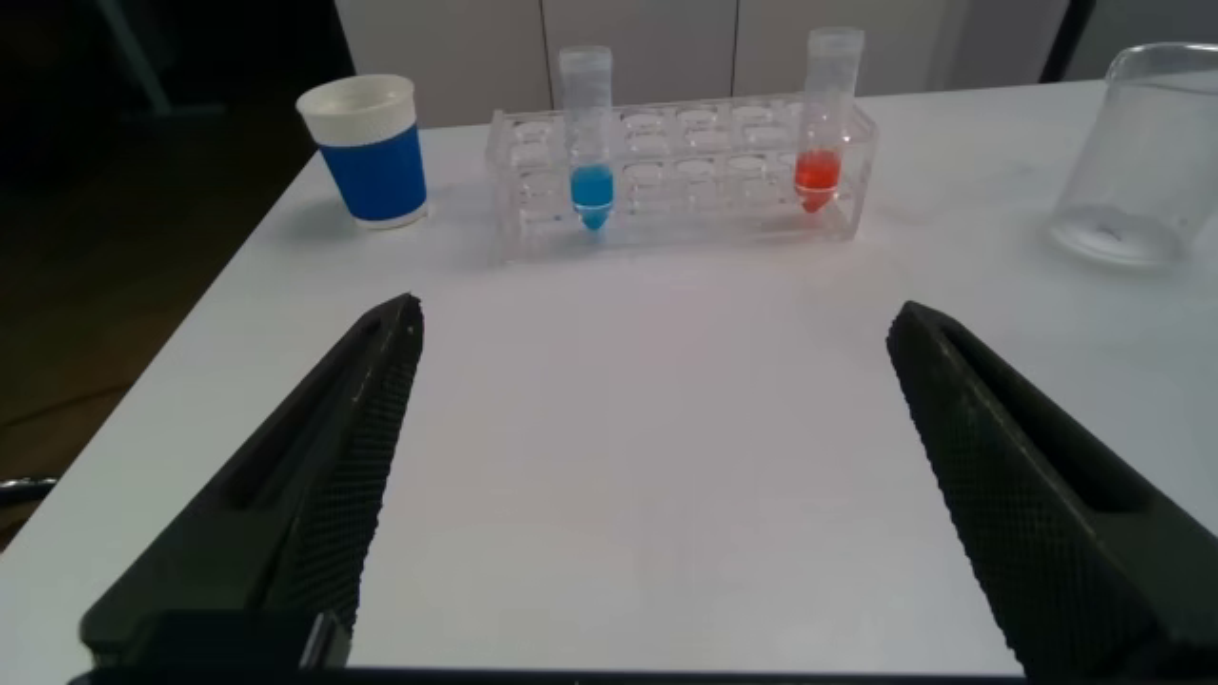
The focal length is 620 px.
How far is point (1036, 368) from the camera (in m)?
0.309
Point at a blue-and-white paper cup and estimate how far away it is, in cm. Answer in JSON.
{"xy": [356, 130], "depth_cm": 40.2}
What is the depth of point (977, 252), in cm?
38.8
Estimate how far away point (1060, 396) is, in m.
0.294
